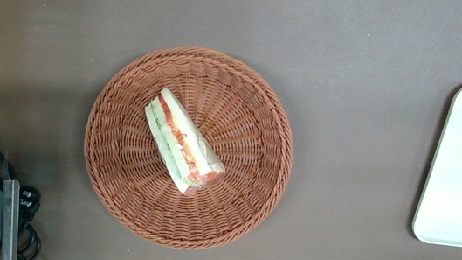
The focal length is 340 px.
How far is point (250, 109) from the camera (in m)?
0.499
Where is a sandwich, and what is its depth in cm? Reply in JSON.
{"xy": [184, 142], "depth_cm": 42.7}
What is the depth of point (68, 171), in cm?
54.3
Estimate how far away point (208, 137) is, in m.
0.505
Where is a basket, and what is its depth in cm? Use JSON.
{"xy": [106, 169], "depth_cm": 50.2}
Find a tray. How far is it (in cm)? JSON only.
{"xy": [458, 178], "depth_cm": 53.9}
